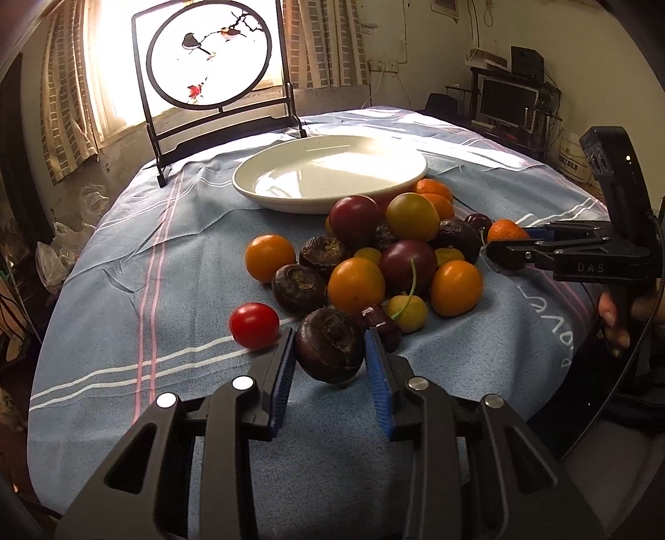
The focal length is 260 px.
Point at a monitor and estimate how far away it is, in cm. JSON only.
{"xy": [504, 102], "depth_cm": 105.4}
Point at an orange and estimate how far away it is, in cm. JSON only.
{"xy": [271, 252], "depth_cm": 18.6}
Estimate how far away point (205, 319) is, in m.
0.177
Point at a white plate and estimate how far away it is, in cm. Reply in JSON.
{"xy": [306, 175], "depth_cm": 34.6}
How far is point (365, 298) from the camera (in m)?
0.154
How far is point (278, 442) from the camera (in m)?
0.100
